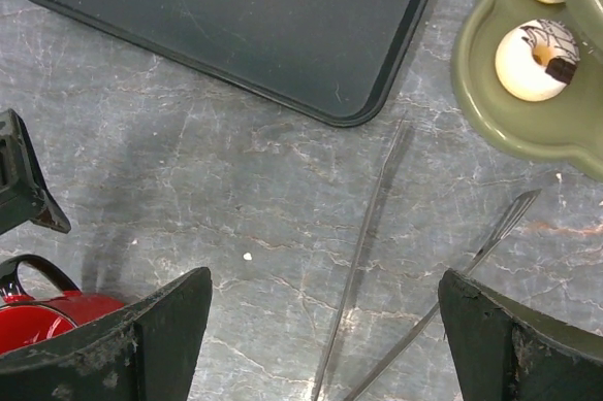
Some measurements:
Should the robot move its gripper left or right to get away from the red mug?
right
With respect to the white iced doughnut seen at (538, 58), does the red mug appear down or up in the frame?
down
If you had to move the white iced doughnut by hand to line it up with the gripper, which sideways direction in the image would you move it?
left
